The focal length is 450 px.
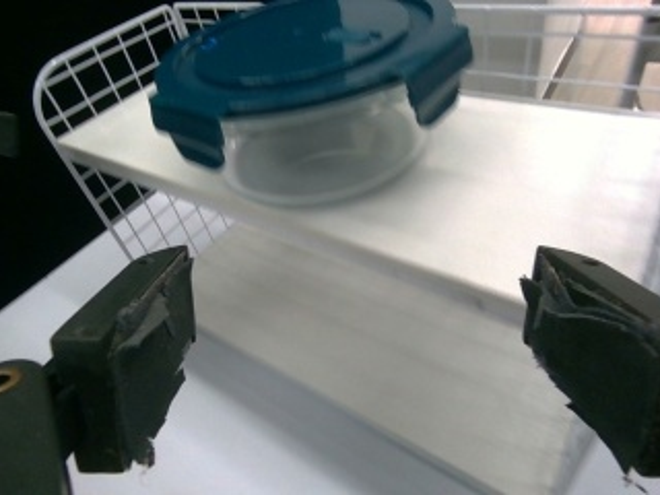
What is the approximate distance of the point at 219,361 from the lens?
41.4 cm

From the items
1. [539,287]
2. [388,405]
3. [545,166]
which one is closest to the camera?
[539,287]

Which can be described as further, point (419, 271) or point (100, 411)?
point (419, 271)

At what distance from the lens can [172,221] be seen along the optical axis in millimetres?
573

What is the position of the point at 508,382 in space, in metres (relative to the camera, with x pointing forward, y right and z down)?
(0.342, 0.135, 0.102)

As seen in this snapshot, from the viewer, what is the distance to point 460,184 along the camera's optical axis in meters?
0.236

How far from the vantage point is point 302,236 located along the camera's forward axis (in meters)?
0.237

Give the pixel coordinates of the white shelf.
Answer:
(545, 186)

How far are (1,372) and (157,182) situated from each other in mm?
242

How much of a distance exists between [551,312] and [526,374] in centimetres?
29.3

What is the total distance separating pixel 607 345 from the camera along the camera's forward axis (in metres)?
0.073

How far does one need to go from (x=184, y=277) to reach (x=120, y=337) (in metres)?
0.024

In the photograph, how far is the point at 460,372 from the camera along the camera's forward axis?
1.160 ft

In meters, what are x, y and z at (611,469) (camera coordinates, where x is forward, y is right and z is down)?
(0.300, 0.187, 0.148)

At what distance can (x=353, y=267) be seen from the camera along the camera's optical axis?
0.456 m

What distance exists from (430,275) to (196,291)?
33.1 cm

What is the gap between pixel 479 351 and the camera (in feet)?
1.194

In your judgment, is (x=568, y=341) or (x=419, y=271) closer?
(x=568, y=341)
